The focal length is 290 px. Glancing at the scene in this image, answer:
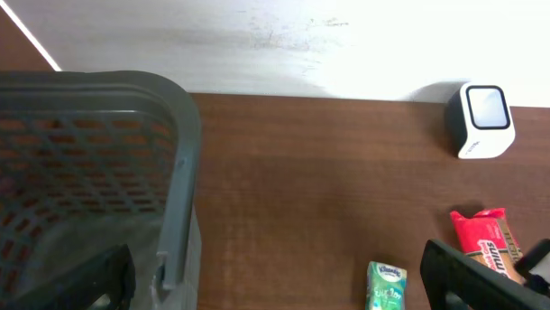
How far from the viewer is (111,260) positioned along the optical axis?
0.276 feet

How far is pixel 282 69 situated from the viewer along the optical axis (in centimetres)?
56.8

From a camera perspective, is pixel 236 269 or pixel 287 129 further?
pixel 287 129

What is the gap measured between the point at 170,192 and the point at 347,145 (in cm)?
42.7

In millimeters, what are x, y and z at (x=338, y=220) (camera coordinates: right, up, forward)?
(105, -108, 484)

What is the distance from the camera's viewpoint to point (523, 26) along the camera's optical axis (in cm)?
46.8

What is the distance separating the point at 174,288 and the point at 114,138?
185mm

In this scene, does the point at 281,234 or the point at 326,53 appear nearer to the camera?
the point at 281,234

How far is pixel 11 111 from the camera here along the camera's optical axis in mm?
260

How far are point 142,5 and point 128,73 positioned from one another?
0.289m

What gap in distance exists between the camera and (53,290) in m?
0.065

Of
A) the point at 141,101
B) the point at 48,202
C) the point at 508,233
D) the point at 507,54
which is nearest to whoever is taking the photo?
the point at 141,101

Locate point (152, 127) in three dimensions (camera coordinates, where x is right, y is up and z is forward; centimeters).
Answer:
(-11.3, 2.5, 27.2)

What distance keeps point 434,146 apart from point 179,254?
0.542 meters

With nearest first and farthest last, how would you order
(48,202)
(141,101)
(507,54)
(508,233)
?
(141,101) → (48,202) → (508,233) → (507,54)

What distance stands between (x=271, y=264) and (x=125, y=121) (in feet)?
0.952

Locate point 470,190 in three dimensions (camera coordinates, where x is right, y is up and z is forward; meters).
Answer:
(0.352, -0.063, 0.518)

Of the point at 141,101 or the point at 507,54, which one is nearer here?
the point at 141,101

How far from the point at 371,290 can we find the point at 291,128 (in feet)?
1.031

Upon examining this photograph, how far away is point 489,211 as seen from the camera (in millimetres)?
477

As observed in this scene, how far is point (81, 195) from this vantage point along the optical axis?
39.3cm

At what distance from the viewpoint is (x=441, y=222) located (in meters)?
0.485

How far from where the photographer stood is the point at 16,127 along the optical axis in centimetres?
28.5
